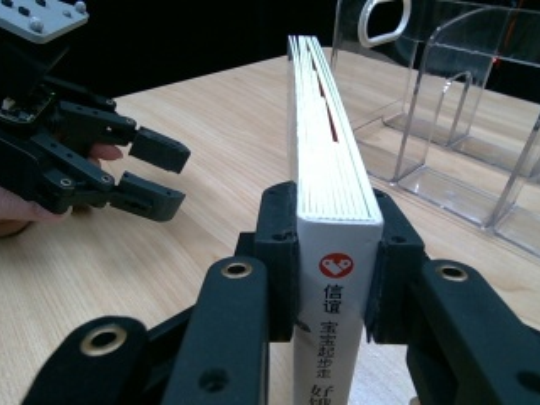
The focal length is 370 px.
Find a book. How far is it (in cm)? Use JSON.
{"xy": [333, 178], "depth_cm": 8.8}
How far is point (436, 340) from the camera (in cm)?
6.8
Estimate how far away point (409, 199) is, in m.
0.297
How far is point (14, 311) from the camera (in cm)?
20.6
